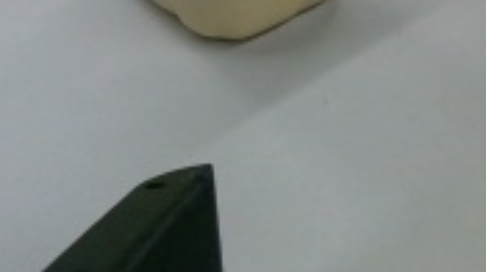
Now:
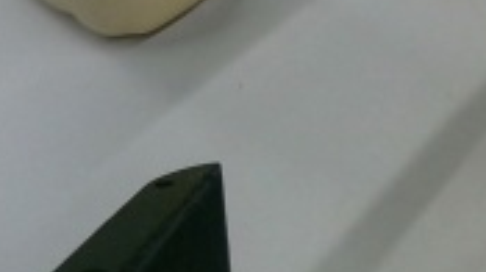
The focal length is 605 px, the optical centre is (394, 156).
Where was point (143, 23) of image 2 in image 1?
[240, 28]
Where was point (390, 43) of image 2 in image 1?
[473, 81]
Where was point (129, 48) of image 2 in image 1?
[222, 52]
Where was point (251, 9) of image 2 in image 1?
[340, 31]
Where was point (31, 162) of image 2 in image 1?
[116, 146]
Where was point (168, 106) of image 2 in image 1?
[252, 112]
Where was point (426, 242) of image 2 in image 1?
out of view
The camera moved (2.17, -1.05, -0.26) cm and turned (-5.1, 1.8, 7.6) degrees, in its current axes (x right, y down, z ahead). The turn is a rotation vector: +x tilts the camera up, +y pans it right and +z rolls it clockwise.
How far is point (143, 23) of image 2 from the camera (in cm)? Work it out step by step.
In image 1: (240, 28)
Lens distortion: small
Without the rotation = (240, 28) rotated by (5.1, -1.8, -7.6) degrees = (196, -7)
Disparity in x = 196 - 143 = 53 px
Pixels from centre = 196 - 394 = -198 px
Depth = (focal length * move right - pixels from centre * move ahead) / disparity = (605 * 2.17 - (-198) * (-0.26)) / 53 = (1312.85 - 51.48) / 53 = 1261.37 / 53 = 23.8 cm
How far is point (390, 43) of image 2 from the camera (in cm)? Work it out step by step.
In image 1: (473, 81)
Lens distortion: small
Without the rotation = (473, 81) rotated by (5.1, -1.8, -7.6) degrees = (441, 17)
Disparity in x = 441 - 390 = 51 px
Pixels from centre = 441 - 394 = 47 px
Depth = (focal length * move right - pixels from centre * move ahead) / disparity = (605 * 2.17 - 47 * (-0.26)) / 51 = (1312.85 - (-12.22)) / 51 = 1325.07 / 51 = 26.0 cm
